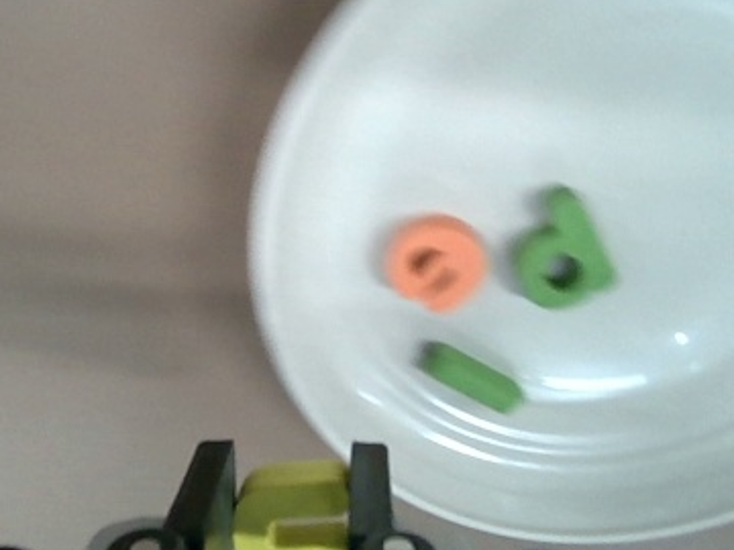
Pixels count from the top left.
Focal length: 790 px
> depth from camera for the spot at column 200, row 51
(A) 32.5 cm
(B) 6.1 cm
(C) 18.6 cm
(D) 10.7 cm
C
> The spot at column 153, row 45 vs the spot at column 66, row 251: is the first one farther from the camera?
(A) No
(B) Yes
A
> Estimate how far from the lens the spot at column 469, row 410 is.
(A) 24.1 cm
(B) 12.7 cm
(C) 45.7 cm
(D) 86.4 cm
A
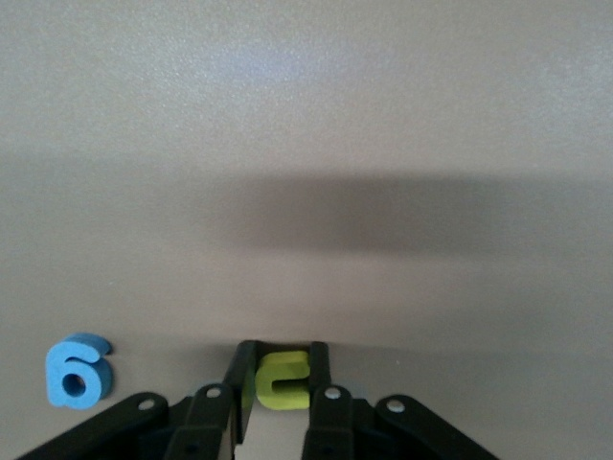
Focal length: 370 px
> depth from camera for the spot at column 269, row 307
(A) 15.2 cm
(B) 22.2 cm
A
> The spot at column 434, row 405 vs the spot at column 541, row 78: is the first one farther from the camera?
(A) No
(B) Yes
B
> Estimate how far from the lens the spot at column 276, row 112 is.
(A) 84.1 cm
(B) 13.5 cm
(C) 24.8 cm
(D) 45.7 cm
B
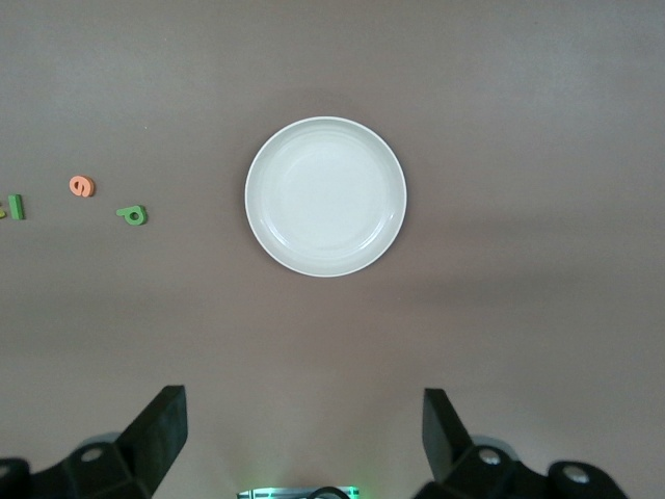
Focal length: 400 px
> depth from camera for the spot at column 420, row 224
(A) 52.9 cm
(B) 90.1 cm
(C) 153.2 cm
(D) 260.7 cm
A
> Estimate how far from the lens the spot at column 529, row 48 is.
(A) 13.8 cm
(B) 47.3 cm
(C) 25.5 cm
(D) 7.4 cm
B
